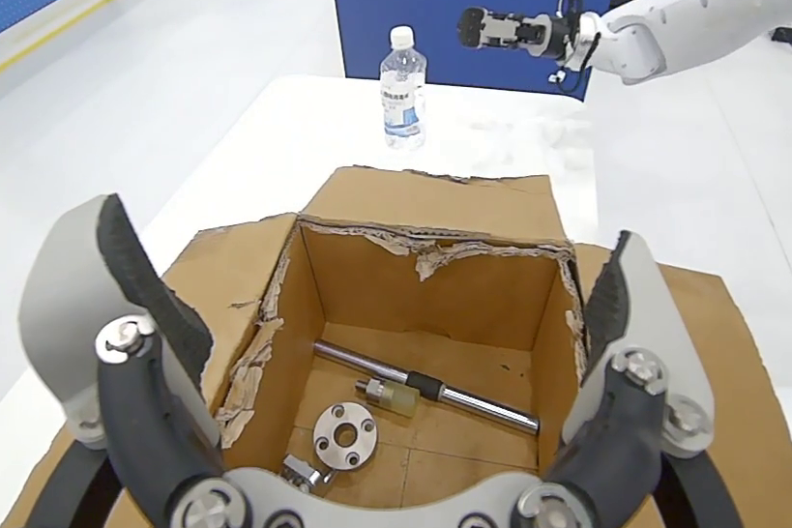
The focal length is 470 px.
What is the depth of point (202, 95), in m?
2.16
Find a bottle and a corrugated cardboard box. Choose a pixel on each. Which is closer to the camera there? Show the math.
Bottle: at (404, 73), depth ≈ 64.6 cm
Corrugated cardboard box: at (459, 281), depth ≈ 40.7 cm
Compare the depths: 40.7 < 64.6
Closer: corrugated cardboard box
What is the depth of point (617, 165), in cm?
163.8
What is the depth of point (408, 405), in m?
0.42
